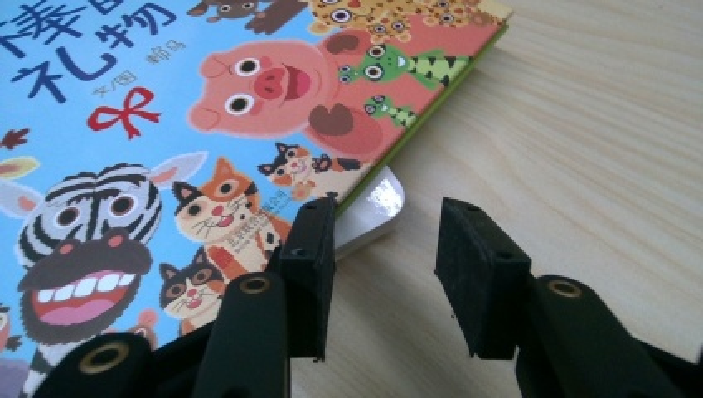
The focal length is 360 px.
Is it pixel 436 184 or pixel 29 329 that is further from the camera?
pixel 436 184

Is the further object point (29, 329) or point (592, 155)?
point (592, 155)

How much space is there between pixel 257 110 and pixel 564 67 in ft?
0.470

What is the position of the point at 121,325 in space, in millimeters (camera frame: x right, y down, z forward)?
(-55, 31, 86)

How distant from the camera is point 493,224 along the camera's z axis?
81 mm

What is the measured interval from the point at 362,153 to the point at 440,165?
5.0 cm

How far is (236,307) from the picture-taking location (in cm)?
5.9

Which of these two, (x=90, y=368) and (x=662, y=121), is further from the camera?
(x=662, y=121)

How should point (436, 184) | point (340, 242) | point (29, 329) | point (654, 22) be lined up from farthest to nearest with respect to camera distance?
point (654, 22) > point (436, 184) > point (340, 242) > point (29, 329)

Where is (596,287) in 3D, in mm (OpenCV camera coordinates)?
(84, 31, 123)

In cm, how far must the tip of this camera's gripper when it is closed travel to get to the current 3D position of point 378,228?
1.2

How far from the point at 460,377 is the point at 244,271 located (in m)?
0.075

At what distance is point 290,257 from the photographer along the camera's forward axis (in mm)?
68

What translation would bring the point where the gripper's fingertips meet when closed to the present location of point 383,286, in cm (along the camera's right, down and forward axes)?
(0.3, 2.4, 1.5)

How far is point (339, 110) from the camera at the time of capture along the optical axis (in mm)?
122

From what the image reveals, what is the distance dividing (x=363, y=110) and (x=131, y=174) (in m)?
0.075

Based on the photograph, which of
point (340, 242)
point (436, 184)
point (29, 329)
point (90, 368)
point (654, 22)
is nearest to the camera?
point (90, 368)

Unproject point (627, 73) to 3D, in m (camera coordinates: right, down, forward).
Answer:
(0.127, -0.057, 0.164)

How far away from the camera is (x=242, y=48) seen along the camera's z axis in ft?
0.474

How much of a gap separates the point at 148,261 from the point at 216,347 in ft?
0.179

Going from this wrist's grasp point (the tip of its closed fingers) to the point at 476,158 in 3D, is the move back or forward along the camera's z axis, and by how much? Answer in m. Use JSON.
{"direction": "forward", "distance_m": 0.036}

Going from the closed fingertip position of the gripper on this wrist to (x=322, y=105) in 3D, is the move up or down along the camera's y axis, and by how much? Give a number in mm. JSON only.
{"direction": "up", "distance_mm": 39}

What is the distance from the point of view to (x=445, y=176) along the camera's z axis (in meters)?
0.145

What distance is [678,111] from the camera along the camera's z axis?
153mm

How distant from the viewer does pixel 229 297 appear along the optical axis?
2.43 inches

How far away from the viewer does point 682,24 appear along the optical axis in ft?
0.578
